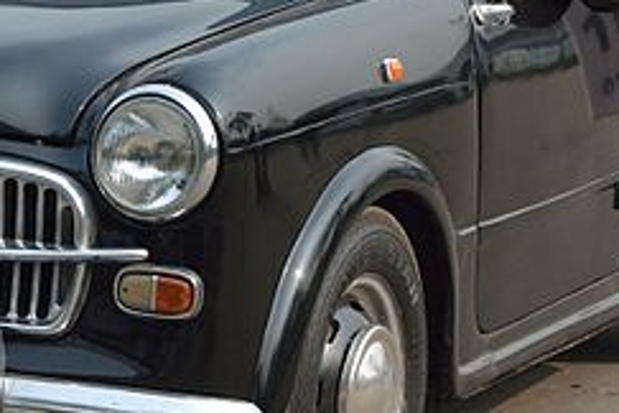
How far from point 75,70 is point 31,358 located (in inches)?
20.9

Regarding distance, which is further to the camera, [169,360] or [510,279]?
[510,279]

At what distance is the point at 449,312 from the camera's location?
22.2 ft

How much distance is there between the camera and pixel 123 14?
629 centimetres

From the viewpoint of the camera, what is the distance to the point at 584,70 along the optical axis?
7.44m

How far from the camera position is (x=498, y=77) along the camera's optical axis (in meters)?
6.98

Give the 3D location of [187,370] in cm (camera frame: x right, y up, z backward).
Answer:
(-22, -29, -590)

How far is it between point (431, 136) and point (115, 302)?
100 centimetres

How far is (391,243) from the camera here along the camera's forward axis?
6435 mm

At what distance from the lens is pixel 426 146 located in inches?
260

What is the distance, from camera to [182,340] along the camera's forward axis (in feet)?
19.4

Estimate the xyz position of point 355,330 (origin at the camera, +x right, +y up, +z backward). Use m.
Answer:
(0.09, -0.23, -6.34)

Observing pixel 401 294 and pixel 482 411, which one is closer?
pixel 401 294

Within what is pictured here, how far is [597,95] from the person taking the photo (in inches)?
297

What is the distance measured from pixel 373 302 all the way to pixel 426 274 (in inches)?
13.7

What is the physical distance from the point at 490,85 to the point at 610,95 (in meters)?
0.75

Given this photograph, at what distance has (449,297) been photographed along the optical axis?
267 inches

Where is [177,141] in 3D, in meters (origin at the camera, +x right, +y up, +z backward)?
(-0.23, 0.12, -5.90)

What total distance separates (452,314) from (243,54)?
0.93 meters

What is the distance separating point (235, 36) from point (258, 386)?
0.68 meters
